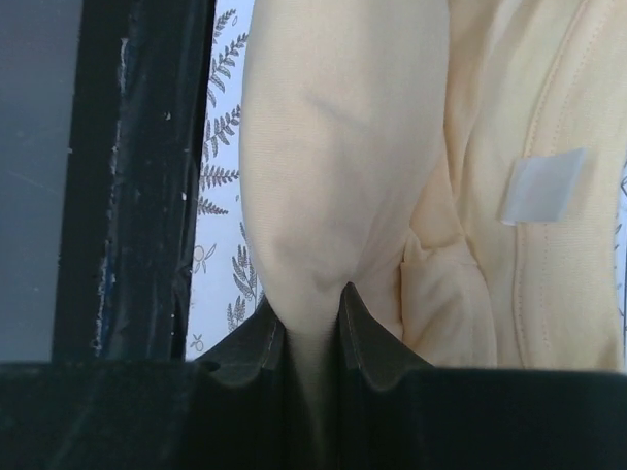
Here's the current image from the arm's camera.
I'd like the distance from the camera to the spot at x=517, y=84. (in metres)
about 0.152 metres
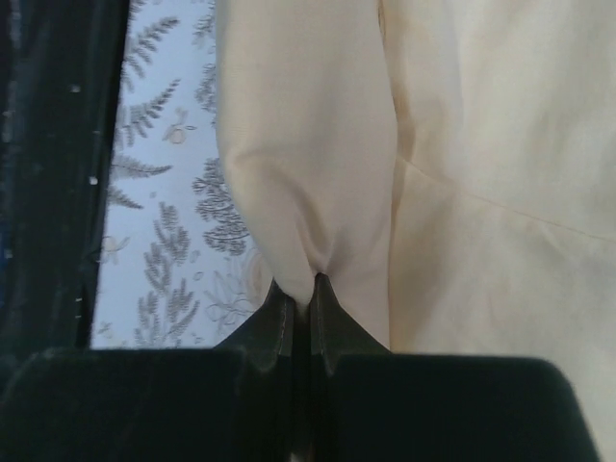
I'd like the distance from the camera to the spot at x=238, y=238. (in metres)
about 0.187 metres
